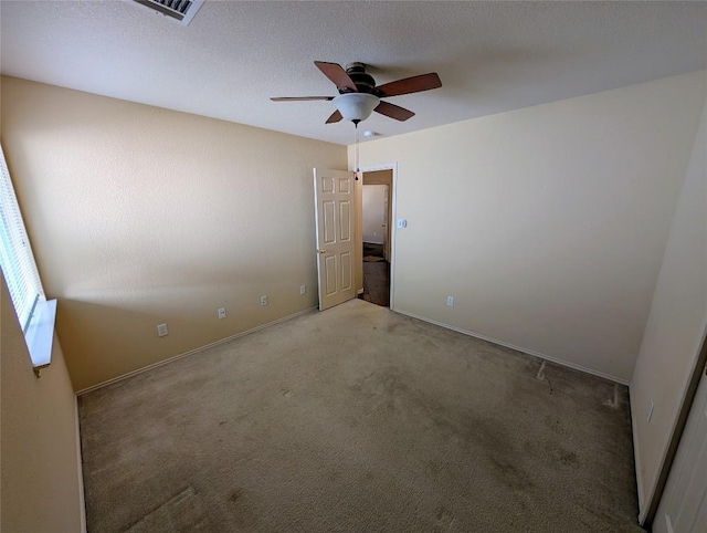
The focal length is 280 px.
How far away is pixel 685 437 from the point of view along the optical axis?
3.97 feet

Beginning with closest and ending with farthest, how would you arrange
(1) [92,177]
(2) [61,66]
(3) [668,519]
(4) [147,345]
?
(3) [668,519] < (2) [61,66] < (1) [92,177] < (4) [147,345]

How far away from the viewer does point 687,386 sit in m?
1.22

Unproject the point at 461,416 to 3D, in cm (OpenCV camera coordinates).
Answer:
(79, 110, 206)

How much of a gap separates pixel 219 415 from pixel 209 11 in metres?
2.42

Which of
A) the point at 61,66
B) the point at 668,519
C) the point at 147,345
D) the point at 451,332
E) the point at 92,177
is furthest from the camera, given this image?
the point at 451,332

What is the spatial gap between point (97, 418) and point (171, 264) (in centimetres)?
130

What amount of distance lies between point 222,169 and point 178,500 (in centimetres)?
266

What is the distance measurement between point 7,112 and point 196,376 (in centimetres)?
228

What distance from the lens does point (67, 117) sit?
6.66ft

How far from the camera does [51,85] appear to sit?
195 centimetres

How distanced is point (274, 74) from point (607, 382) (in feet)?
11.7

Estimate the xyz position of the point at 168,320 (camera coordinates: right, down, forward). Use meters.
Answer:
(-1.80, 0.52, 2.74)

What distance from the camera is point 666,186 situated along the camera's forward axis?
201 centimetres

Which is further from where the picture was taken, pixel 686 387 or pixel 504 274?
pixel 504 274

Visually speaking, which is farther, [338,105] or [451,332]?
[451,332]

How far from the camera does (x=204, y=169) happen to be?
109 inches

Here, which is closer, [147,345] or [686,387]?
[686,387]

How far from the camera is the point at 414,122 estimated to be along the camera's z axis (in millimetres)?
2920

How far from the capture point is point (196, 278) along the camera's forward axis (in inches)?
113

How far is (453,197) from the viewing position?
10.3ft

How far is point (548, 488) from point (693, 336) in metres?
1.05

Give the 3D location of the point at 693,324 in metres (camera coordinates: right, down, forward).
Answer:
(1.59, 0.27, 1.32)
